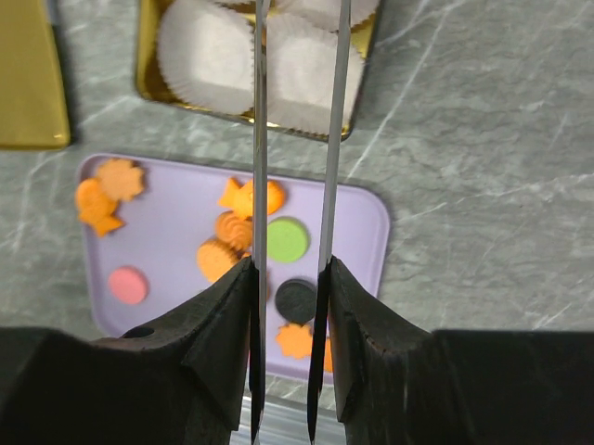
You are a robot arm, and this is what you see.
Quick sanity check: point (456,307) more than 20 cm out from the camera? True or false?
True
